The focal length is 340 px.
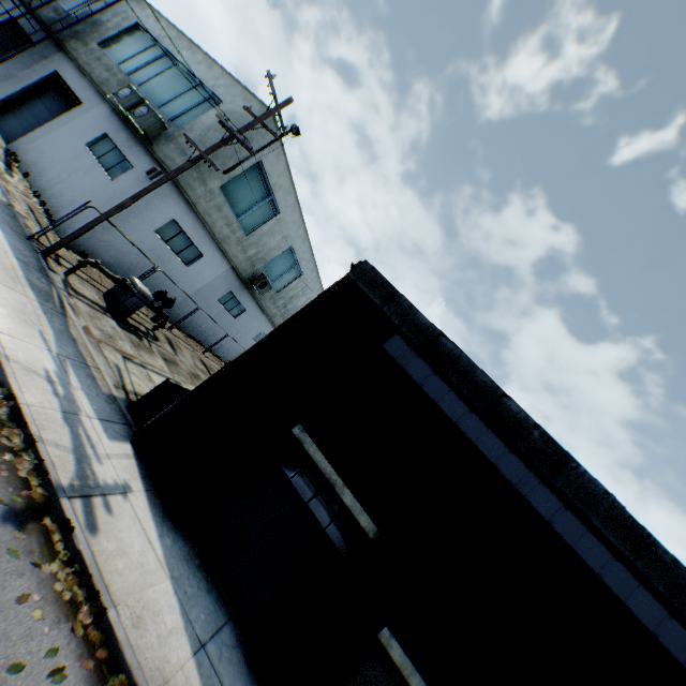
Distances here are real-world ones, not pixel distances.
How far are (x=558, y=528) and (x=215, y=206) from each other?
17.1 m

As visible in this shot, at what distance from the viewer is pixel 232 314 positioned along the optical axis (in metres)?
23.7

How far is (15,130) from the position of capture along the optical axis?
16469 mm

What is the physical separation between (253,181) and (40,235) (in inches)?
357

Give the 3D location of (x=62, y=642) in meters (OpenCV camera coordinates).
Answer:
(-3.33, 3.56, 4.08)

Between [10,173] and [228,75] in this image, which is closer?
[10,173]

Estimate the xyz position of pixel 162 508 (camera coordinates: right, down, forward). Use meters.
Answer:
(-3.79, 3.48, 7.21)

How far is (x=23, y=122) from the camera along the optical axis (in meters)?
16.6

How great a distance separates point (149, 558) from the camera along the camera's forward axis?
19.4ft

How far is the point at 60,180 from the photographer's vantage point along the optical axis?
1451cm

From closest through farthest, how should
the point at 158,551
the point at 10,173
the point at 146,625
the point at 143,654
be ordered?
the point at 143,654, the point at 146,625, the point at 158,551, the point at 10,173

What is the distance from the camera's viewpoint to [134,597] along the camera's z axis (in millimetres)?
5113

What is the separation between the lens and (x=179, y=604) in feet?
19.0

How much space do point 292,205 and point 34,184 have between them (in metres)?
11.3

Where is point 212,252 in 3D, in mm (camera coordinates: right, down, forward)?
(-6953, -4836, 18312)

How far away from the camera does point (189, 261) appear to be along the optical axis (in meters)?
17.9

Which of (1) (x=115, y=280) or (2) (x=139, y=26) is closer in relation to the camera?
(1) (x=115, y=280)

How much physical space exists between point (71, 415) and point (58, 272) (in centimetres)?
680

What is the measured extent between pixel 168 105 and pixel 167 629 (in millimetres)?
19190

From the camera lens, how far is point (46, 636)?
3.98 m

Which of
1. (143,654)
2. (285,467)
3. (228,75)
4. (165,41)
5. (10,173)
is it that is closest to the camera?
(143,654)

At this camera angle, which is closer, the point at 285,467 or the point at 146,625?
the point at 146,625

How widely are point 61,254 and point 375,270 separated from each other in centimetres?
1163
